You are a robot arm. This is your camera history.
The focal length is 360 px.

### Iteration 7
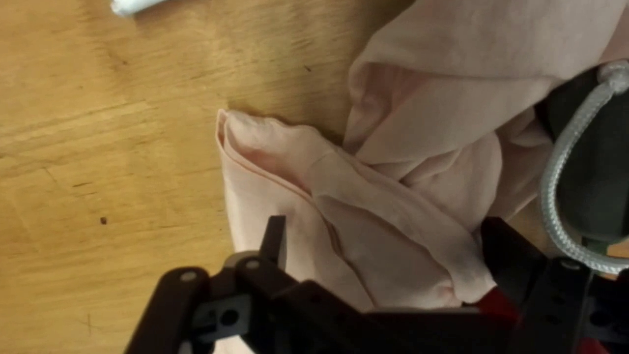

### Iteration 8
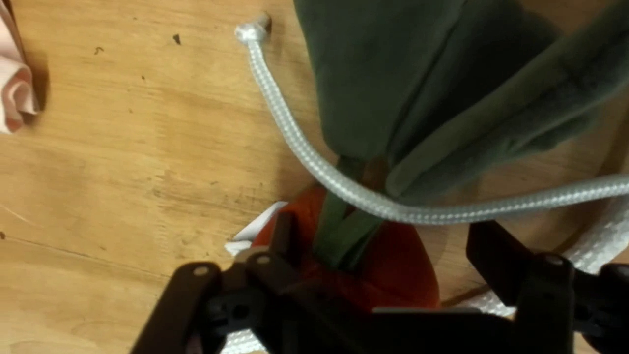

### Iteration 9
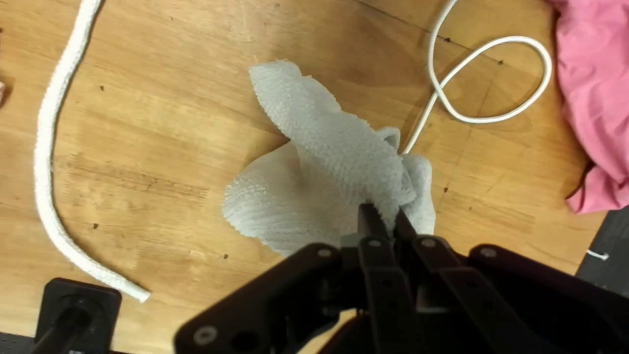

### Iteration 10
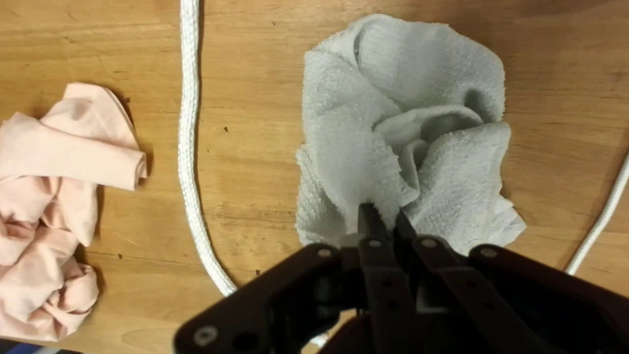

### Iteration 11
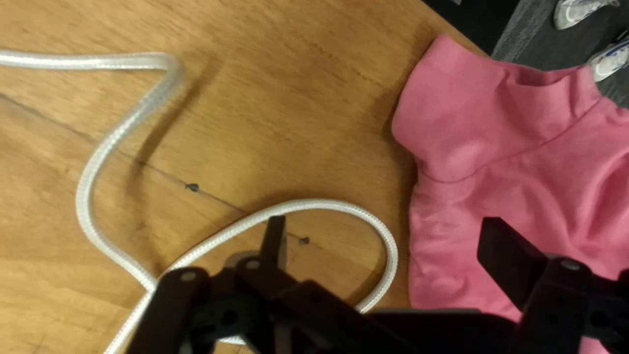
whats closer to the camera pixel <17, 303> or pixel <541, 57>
Pixel <17, 303>.
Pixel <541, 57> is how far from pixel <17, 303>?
142.9 centimetres.
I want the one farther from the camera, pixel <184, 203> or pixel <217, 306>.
Pixel <184, 203>.
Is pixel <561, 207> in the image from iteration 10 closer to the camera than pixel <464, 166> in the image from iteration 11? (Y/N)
N.
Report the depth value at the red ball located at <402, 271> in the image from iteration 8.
14.4 centimetres.
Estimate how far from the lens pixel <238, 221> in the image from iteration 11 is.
19.3 centimetres.
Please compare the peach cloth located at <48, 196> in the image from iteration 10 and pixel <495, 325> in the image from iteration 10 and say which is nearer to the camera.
Pixel <495, 325> in the image from iteration 10.
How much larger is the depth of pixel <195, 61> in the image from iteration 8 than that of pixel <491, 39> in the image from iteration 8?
3.7 centimetres.
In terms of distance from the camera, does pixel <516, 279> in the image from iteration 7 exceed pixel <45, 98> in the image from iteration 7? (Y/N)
N.
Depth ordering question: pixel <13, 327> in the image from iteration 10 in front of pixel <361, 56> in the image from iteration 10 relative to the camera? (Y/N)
N.
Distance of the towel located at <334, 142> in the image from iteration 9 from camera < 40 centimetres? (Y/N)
Y.
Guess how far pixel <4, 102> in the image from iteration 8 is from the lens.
17.6 centimetres.
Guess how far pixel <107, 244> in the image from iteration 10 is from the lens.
38.3 centimetres.
